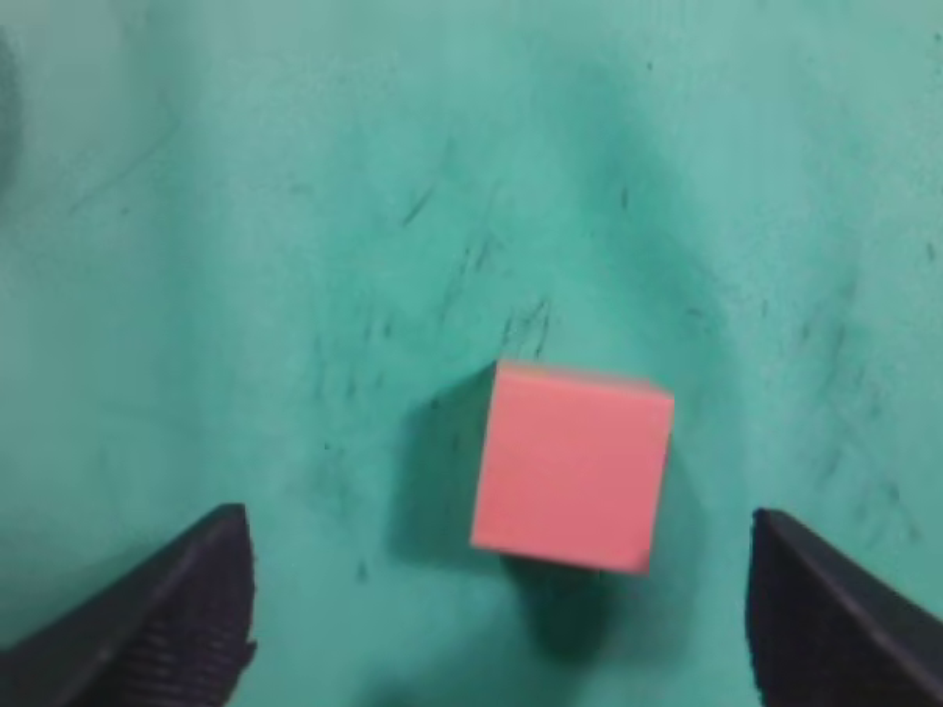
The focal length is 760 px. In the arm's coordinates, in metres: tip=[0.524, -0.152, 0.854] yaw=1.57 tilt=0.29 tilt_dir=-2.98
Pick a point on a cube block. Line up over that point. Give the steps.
Cube block: at (573, 467)
Going straight down, the gripper lands at: (497, 485)
Error right in the picture ≈ 0.013 m
Error up in the picture ≈ 0.003 m
Picture right, in the arm's axes = (cos(yaw), sin(yaw)) = (cos(1.57), sin(1.57)) = (0.001, 1.000)
Picture up, in the arm's axes = (-sin(yaw), cos(yaw)) = (-1.000, 0.001)
Move = error right × picture right + error up × picture up = 0.013 × (0.001, 1.000) + 0.003 × (-1.000, 0.001) = (-0.003, 0.013) m
New position = tip + move = (0.524, -0.152) + (-0.003, 0.013) = (0.521, -0.139) m
Distance to move = √((-0.003)² + 0.013²) = 0.013 m
Lined up before moving (within 0.02 m)? 0.013 < 0.02, so yes
